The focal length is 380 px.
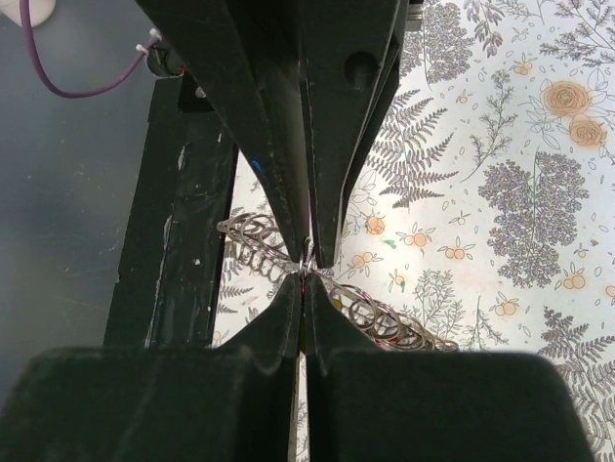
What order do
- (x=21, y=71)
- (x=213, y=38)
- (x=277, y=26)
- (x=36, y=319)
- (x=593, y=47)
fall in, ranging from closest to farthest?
(x=213, y=38), (x=277, y=26), (x=593, y=47), (x=36, y=319), (x=21, y=71)

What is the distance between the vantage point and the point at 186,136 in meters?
0.461

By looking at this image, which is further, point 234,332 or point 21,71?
point 21,71

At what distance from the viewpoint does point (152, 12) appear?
81 millimetres

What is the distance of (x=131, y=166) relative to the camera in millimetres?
467

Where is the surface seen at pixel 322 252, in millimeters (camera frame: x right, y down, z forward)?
(5, 8, 138)

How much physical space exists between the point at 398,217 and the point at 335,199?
26.2 cm

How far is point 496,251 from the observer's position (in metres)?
0.339

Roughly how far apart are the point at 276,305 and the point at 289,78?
0.070 m

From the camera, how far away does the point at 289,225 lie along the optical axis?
0.132m

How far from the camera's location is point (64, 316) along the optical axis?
0.424m

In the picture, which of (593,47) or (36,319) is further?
(36,319)

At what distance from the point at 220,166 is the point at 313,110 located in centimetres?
35.6

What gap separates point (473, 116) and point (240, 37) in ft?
1.169

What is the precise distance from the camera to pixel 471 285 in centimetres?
33.5

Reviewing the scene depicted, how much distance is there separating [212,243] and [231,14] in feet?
1.129

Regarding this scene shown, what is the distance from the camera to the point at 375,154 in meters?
0.395

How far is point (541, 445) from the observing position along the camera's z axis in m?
0.029

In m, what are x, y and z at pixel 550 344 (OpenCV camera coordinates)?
(0.197, 0.092, 0.307)

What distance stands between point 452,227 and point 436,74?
0.563 feet

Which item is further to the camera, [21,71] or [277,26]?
[21,71]

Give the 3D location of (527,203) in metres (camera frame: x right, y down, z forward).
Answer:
(0.199, -0.025, 0.345)

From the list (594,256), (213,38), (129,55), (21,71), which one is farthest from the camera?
(21,71)
